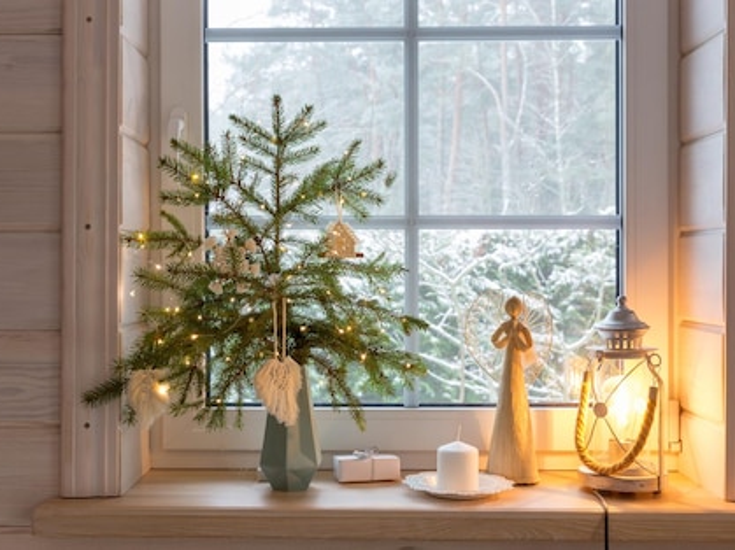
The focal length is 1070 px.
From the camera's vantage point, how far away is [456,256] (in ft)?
6.04

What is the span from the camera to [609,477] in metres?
1.64

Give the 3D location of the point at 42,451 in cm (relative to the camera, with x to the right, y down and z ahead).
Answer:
(-49, 27, 160)

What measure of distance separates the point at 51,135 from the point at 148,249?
24cm

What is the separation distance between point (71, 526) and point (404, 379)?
55 centimetres

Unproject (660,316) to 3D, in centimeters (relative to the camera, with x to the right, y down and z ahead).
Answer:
(49, 7, 180)

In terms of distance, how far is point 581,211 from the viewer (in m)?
1.84

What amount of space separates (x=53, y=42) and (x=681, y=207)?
1.04m

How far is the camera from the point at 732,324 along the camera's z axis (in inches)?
62.5

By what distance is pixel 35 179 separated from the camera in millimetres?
1601

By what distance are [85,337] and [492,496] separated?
651mm

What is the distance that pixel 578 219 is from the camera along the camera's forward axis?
1835 millimetres

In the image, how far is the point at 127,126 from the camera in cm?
166

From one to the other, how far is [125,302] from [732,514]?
937 mm

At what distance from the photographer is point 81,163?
159 centimetres

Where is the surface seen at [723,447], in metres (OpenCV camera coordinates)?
(0.52, 0.25, 1.60)

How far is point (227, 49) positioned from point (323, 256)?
459 millimetres

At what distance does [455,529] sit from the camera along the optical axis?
1.53 metres
